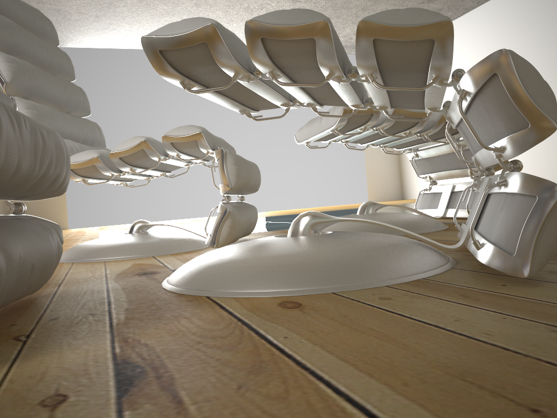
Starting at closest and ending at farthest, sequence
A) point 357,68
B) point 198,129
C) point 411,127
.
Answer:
point 357,68 → point 198,129 → point 411,127

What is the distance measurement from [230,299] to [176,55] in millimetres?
377

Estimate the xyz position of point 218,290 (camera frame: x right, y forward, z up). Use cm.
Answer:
(-9, 76, -12)

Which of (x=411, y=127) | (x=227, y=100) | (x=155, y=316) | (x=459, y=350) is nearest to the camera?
(x=459, y=350)

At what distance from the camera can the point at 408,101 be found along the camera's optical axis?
997mm

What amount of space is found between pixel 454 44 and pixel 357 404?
7450 mm

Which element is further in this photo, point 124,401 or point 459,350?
point 459,350

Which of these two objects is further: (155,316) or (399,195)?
(399,195)

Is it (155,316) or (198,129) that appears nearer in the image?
(155,316)

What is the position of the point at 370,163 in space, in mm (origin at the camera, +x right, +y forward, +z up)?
(1519, 8289, 756)

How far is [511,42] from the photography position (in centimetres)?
602

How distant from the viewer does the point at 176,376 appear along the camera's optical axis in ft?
1.34

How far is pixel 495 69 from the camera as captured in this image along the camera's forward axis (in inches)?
24.8

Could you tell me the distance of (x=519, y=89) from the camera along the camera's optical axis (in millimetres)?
614

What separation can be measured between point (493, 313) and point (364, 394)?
9.7 inches

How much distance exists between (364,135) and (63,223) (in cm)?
587

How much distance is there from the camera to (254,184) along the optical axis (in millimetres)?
1805

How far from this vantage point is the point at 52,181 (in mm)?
808

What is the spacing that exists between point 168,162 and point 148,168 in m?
0.07

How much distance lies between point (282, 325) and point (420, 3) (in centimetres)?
648

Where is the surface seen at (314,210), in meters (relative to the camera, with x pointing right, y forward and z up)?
(0.42, 5.97, -0.02)

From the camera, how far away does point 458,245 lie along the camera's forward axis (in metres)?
0.91

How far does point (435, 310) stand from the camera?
0.56 meters
